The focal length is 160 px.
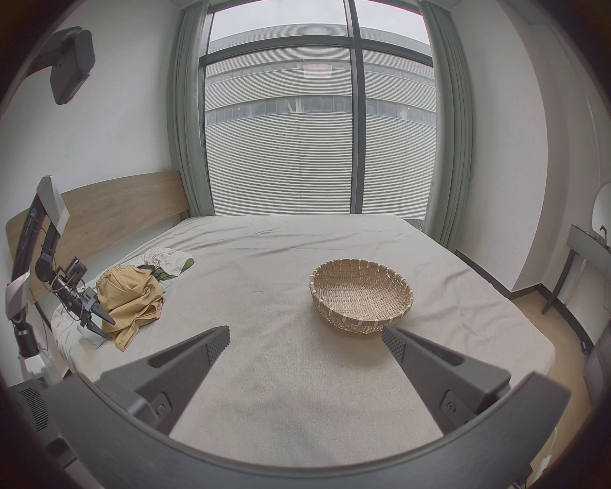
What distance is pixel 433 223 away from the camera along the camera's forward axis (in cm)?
128.7

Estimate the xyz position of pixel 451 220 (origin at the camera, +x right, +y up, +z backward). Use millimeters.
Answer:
(1372, 238, -1226)

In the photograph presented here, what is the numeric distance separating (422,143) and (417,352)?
5.606 ft

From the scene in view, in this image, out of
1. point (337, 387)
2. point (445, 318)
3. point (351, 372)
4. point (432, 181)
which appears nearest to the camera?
point (337, 387)

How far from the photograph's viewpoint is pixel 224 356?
11.96 inches

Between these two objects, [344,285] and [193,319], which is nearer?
[193,319]

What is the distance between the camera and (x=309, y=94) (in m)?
1.093

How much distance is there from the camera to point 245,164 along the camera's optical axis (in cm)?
134.4

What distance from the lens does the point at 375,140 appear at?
1158 mm

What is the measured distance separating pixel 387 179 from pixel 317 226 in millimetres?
804

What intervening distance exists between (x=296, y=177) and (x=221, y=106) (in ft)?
3.304

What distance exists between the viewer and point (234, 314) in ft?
1.392

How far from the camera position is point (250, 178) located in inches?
54.90

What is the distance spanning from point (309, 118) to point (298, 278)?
1339 millimetres

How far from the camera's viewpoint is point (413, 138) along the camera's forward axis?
43.32 inches

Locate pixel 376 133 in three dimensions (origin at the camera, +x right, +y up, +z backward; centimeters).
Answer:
(58.4, 91.6, -113.3)

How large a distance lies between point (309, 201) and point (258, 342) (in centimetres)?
130.5

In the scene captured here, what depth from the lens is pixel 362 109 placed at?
1.045 meters

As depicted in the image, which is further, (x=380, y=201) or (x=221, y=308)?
(x=380, y=201)

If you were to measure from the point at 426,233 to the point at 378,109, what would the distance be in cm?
118.6

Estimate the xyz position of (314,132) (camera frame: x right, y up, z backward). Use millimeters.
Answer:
(83, 962, -1236)

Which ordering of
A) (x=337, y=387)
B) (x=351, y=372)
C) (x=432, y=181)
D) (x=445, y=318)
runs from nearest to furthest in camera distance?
1. (x=337, y=387)
2. (x=351, y=372)
3. (x=445, y=318)
4. (x=432, y=181)

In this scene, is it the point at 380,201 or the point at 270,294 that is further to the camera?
the point at 380,201
